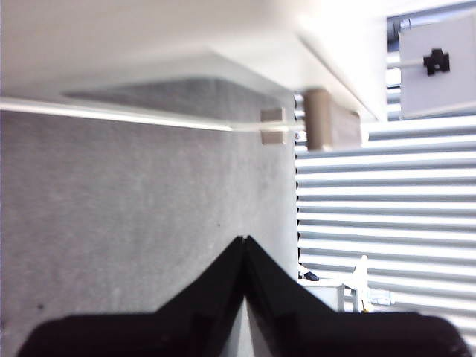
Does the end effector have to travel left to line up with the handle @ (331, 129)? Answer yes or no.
no
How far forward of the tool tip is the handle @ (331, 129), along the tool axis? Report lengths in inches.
about 2.0 inches
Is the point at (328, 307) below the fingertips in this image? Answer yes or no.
yes
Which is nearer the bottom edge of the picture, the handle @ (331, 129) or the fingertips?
the fingertips
